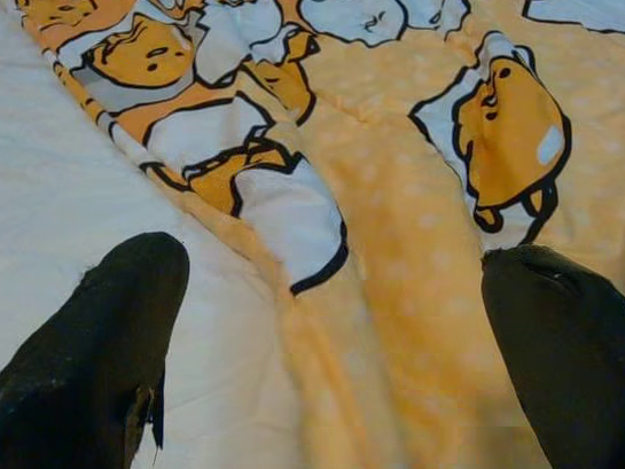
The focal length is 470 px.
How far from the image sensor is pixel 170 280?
0.295 feet

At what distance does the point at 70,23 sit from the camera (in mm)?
542

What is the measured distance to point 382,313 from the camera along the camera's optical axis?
0.776ft

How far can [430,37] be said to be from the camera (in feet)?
1.452

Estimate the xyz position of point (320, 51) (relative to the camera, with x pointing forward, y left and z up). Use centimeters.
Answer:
(44.9, -0.7, 17.6)

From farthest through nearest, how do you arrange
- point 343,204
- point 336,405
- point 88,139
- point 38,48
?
point 38,48 > point 88,139 > point 343,204 > point 336,405

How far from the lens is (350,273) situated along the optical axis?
8.96 inches

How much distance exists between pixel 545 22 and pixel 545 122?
0.166 metres

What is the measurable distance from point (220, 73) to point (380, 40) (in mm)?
159

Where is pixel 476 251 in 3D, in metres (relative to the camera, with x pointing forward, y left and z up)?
(0.249, -0.085, -0.009)

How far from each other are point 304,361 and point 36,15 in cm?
60.8

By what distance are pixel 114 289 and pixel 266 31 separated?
46.6 centimetres

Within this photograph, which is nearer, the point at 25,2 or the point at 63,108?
the point at 63,108

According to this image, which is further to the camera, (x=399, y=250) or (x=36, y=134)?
(x=36, y=134)

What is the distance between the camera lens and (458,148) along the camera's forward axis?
0.317m

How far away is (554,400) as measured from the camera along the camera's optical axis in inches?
3.04

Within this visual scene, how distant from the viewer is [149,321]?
0.258ft

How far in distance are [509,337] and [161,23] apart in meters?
0.518

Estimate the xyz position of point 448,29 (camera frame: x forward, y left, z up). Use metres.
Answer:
(0.449, -0.130, 0.196)

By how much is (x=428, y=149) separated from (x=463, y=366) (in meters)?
0.153

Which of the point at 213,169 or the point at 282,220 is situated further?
the point at 213,169

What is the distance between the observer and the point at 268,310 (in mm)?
278

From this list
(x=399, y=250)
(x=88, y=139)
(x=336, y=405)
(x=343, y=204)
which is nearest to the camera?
(x=336, y=405)
